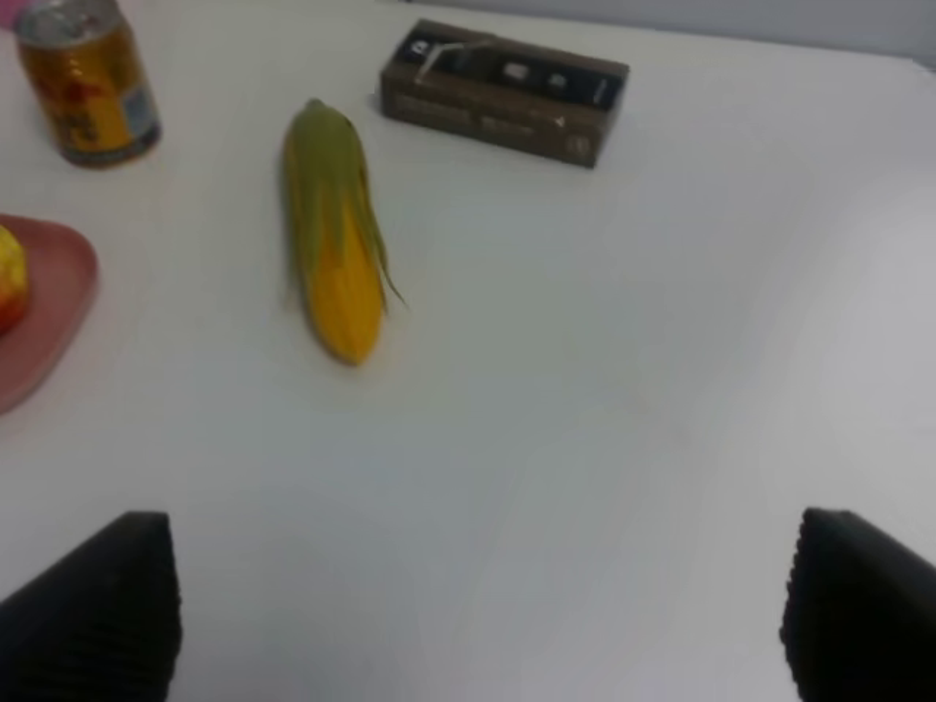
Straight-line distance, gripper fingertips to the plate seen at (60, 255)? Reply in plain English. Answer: Right now, the plate is 43.7 centimeters from the gripper tips.
